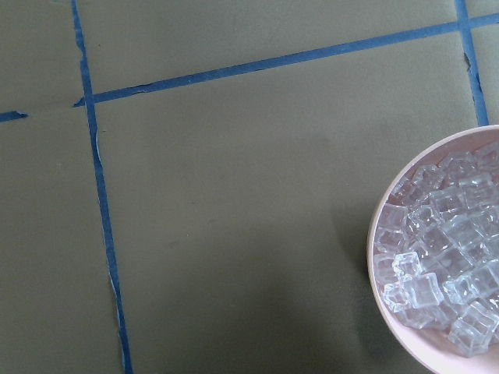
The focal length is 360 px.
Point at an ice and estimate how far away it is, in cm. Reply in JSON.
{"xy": [423, 291], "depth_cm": 30.7}
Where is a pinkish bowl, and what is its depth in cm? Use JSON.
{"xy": [429, 346], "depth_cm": 30.9}
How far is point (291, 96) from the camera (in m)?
0.382
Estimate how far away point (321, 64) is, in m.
0.380
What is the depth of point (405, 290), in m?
0.309
